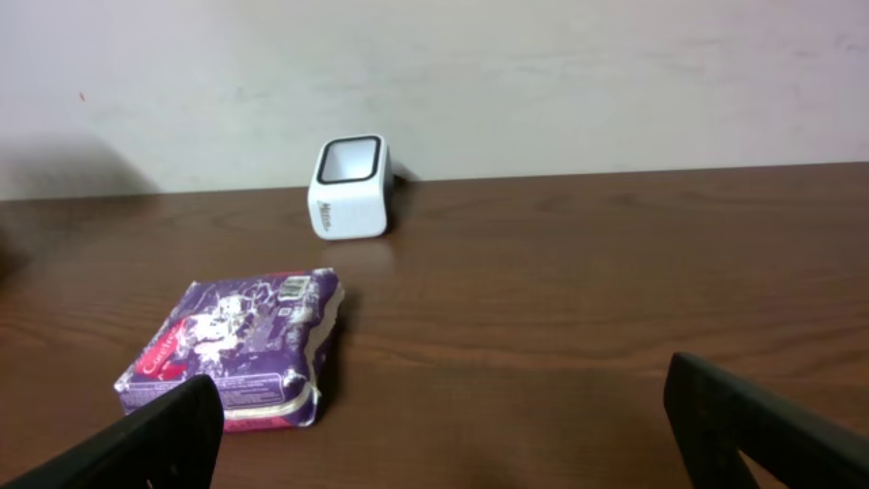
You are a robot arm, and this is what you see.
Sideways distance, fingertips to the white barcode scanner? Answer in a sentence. The arm's lateral step to align the jaws with the white barcode scanner is 9.2 centimetres left.
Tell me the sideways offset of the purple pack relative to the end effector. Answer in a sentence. Measured left/right from the fingertips, the purple pack sits 12.7 centimetres left.
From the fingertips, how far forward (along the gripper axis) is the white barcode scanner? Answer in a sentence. In the pointing direction, the distance still to close between the jaws and the white barcode scanner is 40.5 centimetres.
